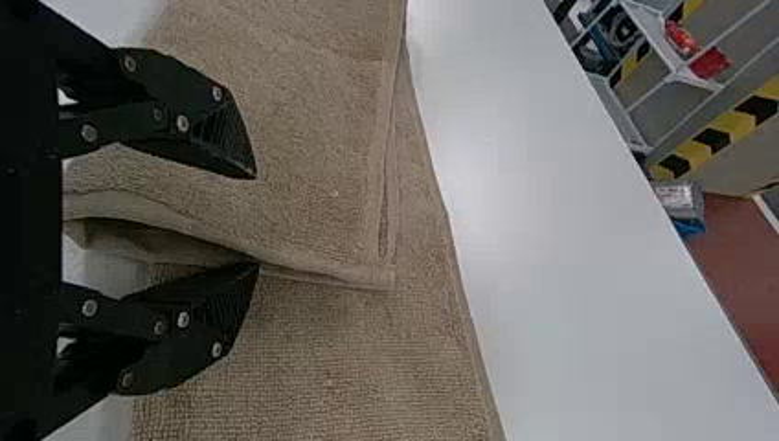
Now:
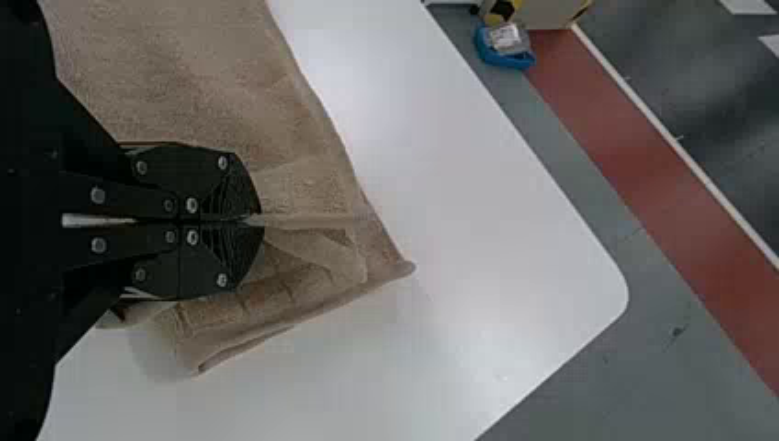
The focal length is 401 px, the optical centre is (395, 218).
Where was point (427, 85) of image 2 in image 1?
[703, 418]
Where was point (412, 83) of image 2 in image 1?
[682, 412]
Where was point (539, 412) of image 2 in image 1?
out of view
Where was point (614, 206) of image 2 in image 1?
out of view
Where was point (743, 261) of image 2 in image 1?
out of view
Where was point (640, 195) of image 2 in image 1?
out of view
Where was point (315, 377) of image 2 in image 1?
out of view
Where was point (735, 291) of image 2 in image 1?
out of view
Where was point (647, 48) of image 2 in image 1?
out of view
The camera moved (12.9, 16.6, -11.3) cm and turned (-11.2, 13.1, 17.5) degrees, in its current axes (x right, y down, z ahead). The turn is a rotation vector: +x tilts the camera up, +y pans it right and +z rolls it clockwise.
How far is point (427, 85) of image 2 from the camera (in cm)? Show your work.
In image 1: (703, 418)
Lens distortion: small
With the camera's turn undone = (703, 418) rotated by (11.2, -13.1, -17.5) degrees = (593, 240)
Shift in x = 593 − 427 = 166 px
Pixels from centre = 593 − 395 = 198 px
Depth = (focal length × move right − pixels from centre × move ahead) / shift = (401 × 12.9 − 198 × (-11.3)) / 166 = (5172.9 − (-2237.4)) / 166 = 7410.3 / 166 = 44.6 cm
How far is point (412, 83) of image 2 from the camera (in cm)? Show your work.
In image 1: (682, 412)
Lens distortion: small
With the camera's turn undone = (682, 412) rotated by (11.2, -13.1, -17.5) degrees = (577, 241)
Shift in x = 577 − 412 = 165 px
Pixels from centre = 577 − 395 = 182 px
Depth = (focal length × move right − pixels from centre × move ahead) / shift = (401 × 12.9 − 182 × (-11.3)) / 165 = (5172.9 − (-2056.6)) / 165 = 7229.5 / 165 = 43.8 cm
